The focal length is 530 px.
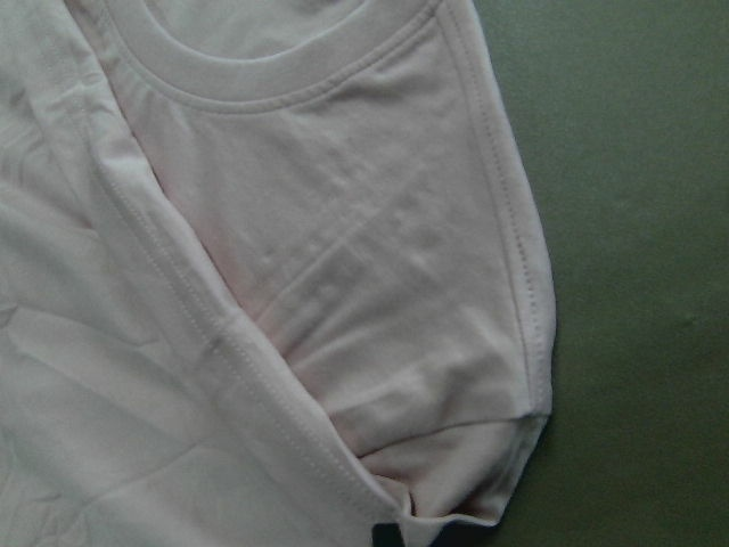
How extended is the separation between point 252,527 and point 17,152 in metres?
0.181

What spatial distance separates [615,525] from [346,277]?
9.8 centimetres

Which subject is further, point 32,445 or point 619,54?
point 32,445

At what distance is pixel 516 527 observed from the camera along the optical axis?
14.0cm

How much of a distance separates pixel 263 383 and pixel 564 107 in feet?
0.392

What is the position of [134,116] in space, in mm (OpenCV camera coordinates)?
(-89, -60, 202)

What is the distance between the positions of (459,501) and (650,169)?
10.3cm

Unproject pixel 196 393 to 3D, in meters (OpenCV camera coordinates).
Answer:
(-0.056, 0.040, 0.174)

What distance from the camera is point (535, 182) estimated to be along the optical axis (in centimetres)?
14.9

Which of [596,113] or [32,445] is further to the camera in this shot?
[32,445]

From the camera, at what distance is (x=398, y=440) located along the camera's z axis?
150 mm

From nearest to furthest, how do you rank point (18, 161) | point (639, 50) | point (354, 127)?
point (639, 50), point (354, 127), point (18, 161)

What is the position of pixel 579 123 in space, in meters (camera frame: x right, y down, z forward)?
(0.059, -0.041, 0.147)

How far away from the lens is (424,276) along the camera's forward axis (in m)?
0.155

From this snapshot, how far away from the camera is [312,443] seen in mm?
152

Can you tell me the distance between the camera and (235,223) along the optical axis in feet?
0.593

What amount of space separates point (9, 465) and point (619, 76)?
0.823ft

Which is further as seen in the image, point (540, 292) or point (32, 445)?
point (32, 445)

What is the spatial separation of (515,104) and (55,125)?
0.587 feet

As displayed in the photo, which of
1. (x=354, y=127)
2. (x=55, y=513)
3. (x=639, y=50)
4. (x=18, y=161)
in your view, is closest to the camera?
(x=639, y=50)

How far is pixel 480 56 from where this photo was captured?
0.157 meters

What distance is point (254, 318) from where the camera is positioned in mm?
174

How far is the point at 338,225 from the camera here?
0.547 ft
